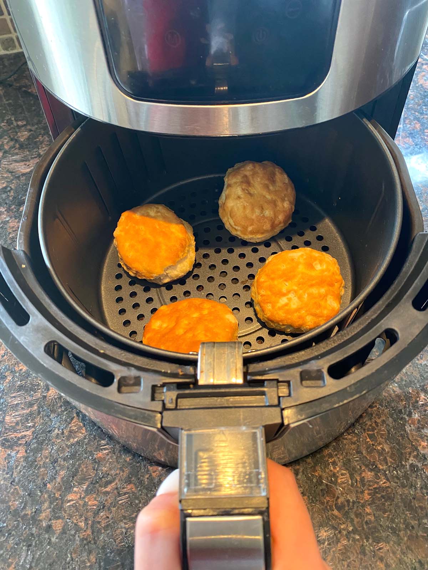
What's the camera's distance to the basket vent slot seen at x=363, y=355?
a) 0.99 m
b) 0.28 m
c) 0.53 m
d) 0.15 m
b
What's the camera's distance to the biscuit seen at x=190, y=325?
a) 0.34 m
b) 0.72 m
a
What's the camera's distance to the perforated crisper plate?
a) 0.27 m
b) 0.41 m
b
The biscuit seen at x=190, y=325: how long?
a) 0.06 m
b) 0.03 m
a
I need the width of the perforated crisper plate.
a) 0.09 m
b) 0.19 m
b
